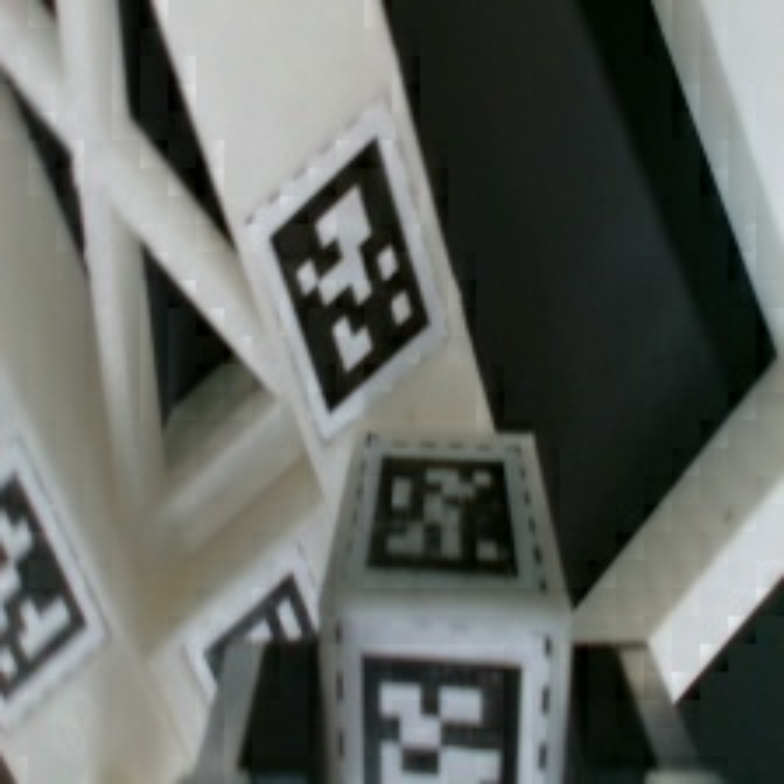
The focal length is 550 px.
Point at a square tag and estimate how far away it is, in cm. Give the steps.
Location: (341, 250)
Edges: (277, 297), (422, 248)
Size in pixels = √((422 − 277)² + (297 − 248)²) = 153 px
Actual size ≈ 2.6 cm
Depth = focal length × actual size ÷ size in pixels = 550 × 2.6 ÷ 153 = 9.3 cm
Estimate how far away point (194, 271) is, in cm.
10.3
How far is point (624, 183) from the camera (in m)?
0.189
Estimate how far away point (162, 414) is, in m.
0.201
